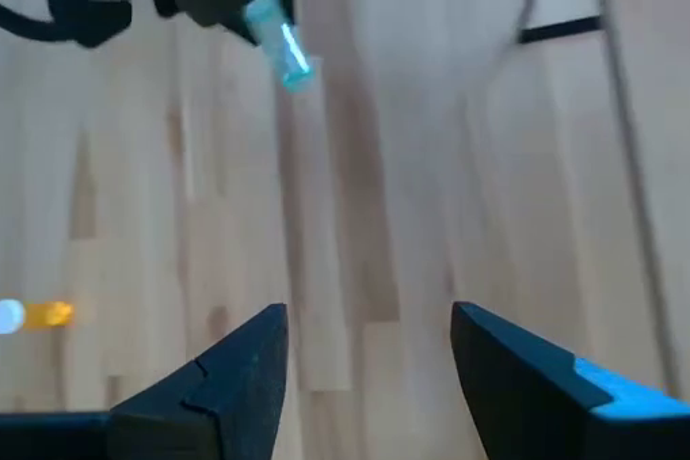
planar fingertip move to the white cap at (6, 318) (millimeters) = 271 left, 119 down
